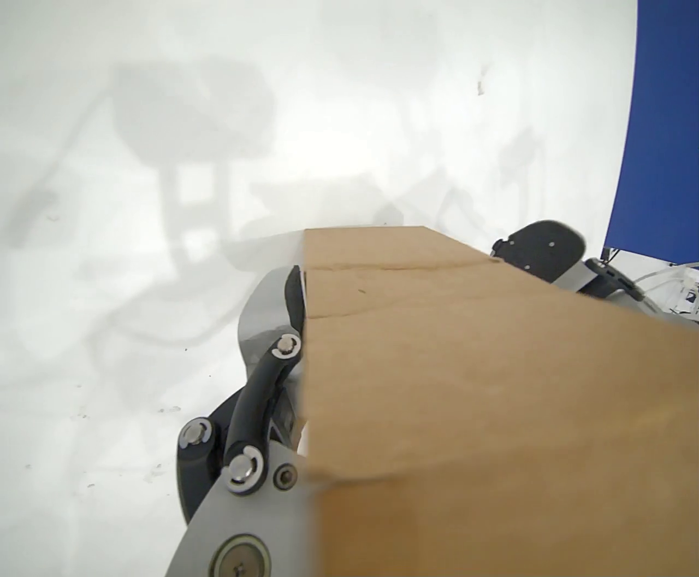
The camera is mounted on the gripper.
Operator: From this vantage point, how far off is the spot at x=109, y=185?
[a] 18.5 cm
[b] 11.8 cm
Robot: b
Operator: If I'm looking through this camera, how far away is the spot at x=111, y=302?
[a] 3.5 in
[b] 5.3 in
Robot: b
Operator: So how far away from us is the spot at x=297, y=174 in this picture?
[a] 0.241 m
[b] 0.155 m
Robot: b
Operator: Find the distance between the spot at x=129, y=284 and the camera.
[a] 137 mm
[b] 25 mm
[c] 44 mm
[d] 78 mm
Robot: a
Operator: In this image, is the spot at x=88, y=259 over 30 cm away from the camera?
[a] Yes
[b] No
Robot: b
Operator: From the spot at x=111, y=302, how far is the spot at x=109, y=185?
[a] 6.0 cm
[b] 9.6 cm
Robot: a
